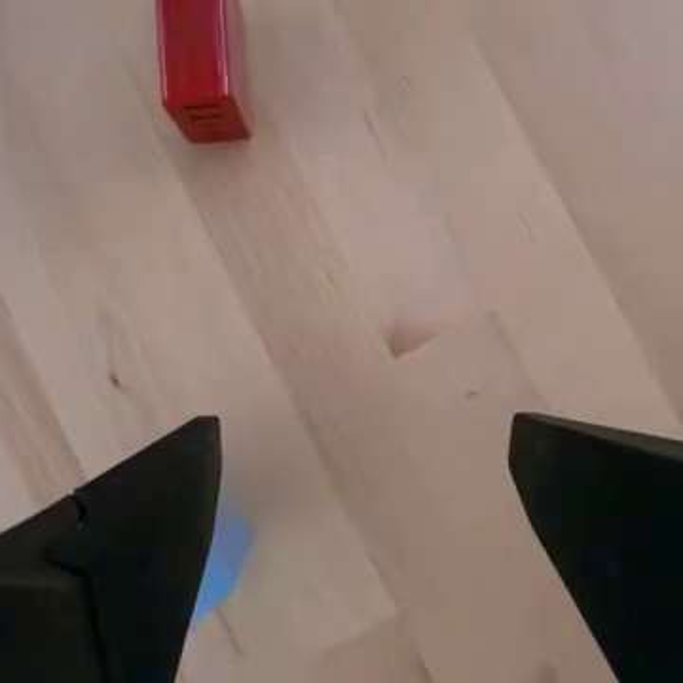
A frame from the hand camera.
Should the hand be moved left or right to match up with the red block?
left
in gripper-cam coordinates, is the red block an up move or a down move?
up
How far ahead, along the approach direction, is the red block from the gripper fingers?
15.1 cm
